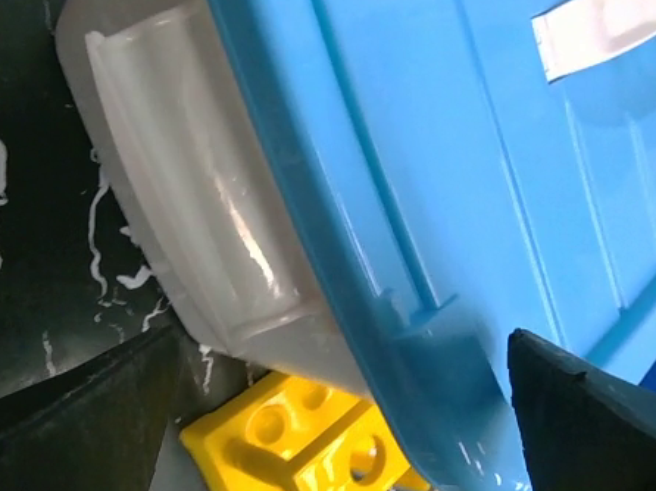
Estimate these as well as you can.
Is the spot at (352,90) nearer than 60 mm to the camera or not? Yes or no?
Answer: No.
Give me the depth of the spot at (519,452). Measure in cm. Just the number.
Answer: 14.8
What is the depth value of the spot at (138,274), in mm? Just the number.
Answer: 276
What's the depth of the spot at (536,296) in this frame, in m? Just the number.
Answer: 0.164
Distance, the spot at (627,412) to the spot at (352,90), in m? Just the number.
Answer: 0.081
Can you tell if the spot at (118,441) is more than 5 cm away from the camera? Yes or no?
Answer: Yes.
